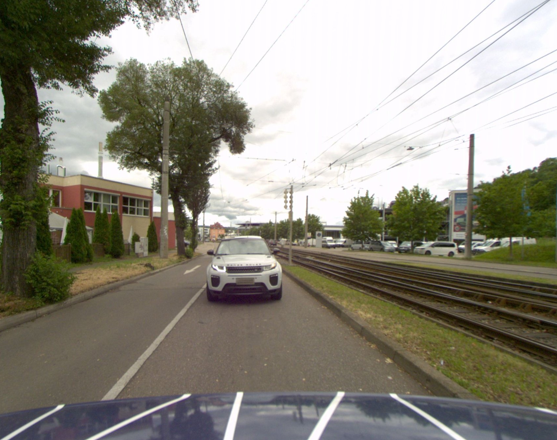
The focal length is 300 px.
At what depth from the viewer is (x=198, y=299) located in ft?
26.8

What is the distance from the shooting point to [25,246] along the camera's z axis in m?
5.78

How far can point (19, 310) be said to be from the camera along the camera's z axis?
5.37 meters

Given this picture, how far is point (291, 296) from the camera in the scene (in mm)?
9086

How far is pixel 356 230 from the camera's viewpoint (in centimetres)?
5079

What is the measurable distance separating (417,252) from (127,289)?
38836mm

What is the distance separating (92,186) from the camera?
25386mm

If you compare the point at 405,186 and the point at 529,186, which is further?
the point at 405,186

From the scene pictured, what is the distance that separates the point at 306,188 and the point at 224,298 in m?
18.1

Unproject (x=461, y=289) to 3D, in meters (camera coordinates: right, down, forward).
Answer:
(6.73, 2.67, 12.01)

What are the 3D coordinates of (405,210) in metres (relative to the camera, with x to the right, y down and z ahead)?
(14.39, -0.99, 37.13)

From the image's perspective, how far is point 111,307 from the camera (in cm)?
717

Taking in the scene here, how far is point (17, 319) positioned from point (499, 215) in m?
31.4

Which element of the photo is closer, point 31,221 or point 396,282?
point 31,221

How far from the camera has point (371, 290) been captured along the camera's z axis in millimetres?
11359

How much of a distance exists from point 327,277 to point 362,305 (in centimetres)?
685

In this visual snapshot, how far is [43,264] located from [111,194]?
77.3 feet

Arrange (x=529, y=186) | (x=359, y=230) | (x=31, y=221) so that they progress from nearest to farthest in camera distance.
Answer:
(x=31, y=221)
(x=529, y=186)
(x=359, y=230)

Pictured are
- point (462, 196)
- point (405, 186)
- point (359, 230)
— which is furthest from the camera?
point (462, 196)

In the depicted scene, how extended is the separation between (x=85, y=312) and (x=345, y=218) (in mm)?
48642

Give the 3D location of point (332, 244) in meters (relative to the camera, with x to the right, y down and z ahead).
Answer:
(12.61, 6.23, 75.70)

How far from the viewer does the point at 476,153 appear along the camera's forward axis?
97.0ft

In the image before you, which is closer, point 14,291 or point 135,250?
point 14,291
